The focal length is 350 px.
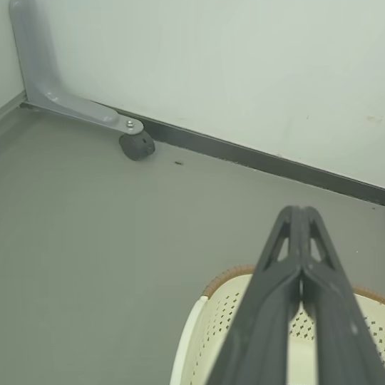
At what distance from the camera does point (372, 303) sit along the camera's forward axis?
428 millimetres

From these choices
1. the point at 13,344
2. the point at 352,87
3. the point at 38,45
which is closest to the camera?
the point at 13,344

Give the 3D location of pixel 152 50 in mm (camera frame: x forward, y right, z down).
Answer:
(664, -65, -255)

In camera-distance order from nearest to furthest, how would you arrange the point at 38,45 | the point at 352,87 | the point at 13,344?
the point at 13,344 → the point at 352,87 → the point at 38,45

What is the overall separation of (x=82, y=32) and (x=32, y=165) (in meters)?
0.251

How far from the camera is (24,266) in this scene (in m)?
0.573

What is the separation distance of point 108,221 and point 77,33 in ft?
1.110

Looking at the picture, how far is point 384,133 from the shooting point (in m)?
0.628

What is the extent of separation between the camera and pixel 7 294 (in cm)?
54.3

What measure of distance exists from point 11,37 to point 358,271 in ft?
2.411

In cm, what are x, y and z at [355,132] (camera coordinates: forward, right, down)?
(64.6, 33.0, -12.7)

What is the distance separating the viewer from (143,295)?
21.92 inches

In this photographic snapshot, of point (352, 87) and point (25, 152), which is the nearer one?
point (352, 87)

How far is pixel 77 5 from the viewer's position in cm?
64.9

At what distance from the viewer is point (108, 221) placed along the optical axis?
64.5cm

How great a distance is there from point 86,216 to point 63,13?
349 millimetres

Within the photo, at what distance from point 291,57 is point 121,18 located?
29.6cm

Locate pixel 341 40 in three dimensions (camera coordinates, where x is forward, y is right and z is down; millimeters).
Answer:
(542, 248, -262)

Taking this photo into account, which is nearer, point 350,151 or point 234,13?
point 234,13

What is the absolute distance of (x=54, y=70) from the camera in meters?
0.752

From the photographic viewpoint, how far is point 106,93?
2.474ft

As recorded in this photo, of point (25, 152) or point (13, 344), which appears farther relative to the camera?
point (25, 152)

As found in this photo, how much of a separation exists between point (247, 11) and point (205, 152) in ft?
1.001
